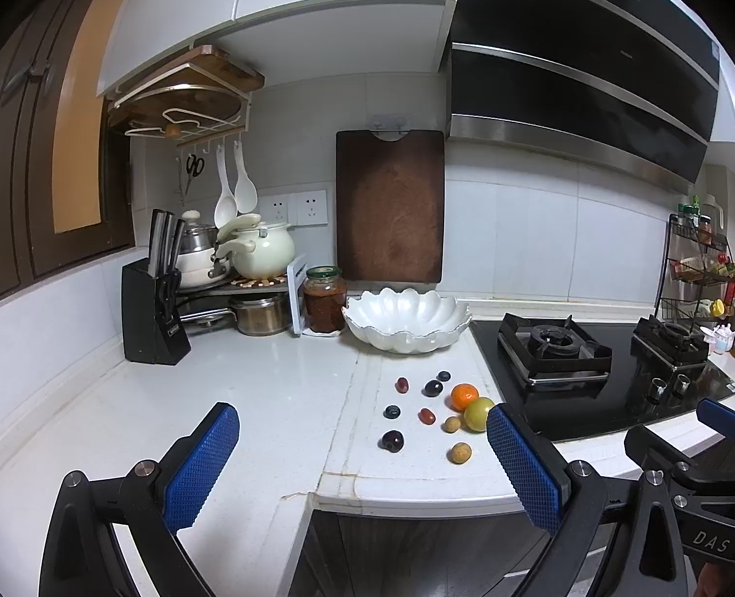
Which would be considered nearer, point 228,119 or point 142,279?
point 142,279

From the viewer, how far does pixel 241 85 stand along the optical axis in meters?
0.52

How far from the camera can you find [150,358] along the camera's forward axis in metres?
0.54

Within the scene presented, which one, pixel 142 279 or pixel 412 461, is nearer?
pixel 412 461

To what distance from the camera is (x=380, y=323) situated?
2.372 ft

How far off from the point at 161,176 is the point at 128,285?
0.35 meters

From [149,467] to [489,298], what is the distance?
2.725 feet

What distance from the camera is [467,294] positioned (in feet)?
2.60

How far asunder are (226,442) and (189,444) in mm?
20

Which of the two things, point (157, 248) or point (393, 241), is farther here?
point (393, 241)

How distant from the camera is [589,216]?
26.48 inches

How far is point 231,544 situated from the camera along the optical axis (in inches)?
8.01

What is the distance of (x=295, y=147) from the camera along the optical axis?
0.71 meters

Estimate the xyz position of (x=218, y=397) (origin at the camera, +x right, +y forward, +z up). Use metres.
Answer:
(-0.256, 0.453, -0.168)

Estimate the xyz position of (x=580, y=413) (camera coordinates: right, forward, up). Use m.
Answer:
(0.342, 0.366, -0.176)

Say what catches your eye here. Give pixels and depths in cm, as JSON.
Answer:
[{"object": "orange tangerine", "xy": [464, 395], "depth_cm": 41.0}, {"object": "empty white scalloped bowl", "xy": [406, 320], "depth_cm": 74.9}, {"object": "yellow-green round fruit", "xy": [480, 413], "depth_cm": 35.8}, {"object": "jar", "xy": [323, 305], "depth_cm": 67.1}, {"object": "leaning cutting board", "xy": [389, 207], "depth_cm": 71.5}, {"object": "knife block", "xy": [153, 310], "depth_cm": 50.0}]

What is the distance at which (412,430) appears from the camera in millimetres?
387

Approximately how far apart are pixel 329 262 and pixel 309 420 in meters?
0.48
